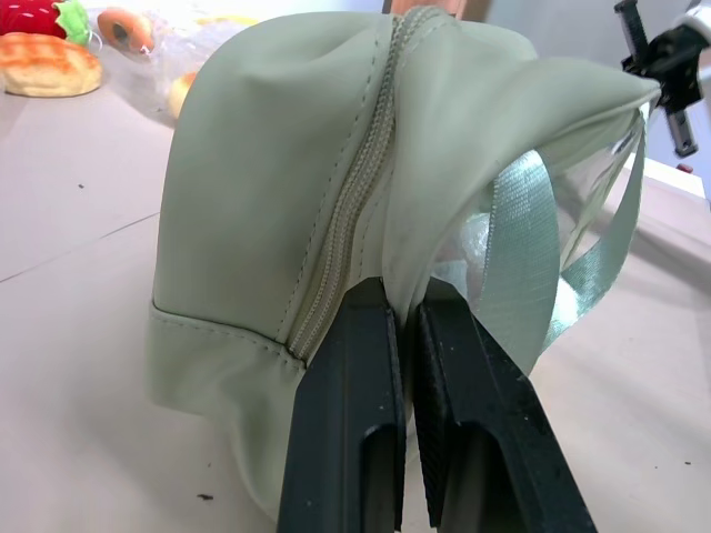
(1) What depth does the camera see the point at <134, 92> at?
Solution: 42.8 centimeters.
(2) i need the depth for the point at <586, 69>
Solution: 9.8 centimeters.
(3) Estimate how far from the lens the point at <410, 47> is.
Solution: 9.9 centimeters.
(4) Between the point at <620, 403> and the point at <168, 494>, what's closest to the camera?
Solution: The point at <168, 494>.
